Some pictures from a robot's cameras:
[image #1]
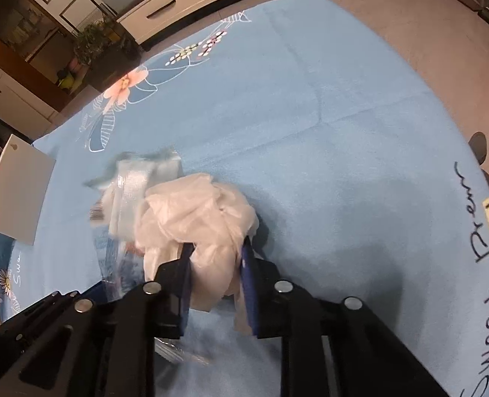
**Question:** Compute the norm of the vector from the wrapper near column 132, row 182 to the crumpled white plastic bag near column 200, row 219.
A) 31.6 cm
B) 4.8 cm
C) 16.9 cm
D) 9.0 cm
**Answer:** B

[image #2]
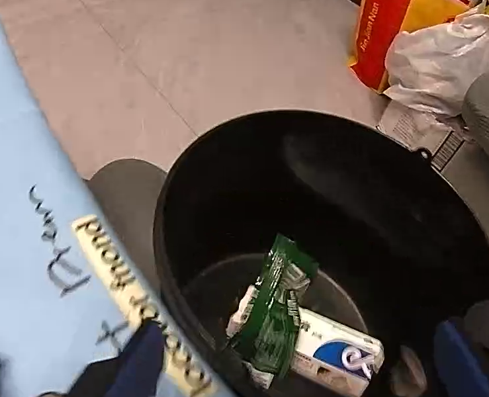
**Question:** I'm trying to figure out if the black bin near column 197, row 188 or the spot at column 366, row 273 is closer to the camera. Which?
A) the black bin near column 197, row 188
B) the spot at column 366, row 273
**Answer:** A

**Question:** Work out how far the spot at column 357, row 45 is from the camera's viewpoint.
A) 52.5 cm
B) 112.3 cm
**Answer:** B

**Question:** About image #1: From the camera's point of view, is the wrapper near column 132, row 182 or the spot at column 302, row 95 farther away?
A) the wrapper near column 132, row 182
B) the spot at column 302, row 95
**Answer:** B

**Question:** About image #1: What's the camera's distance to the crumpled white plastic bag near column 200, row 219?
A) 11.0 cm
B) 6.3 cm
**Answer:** A

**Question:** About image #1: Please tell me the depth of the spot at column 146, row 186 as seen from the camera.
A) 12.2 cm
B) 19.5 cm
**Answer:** A

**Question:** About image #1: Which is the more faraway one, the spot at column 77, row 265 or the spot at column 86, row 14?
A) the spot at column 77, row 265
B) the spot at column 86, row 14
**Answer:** B

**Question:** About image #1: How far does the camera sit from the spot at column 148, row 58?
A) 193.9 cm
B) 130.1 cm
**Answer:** B

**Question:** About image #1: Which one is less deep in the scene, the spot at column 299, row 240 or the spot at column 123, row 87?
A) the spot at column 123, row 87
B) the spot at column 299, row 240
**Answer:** B

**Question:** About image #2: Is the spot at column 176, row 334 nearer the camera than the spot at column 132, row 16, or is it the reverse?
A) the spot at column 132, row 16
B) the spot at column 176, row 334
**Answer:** B

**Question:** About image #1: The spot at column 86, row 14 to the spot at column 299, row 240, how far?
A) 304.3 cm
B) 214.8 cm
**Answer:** B

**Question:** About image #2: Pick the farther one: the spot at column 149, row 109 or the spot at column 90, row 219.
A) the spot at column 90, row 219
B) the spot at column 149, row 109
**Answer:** B

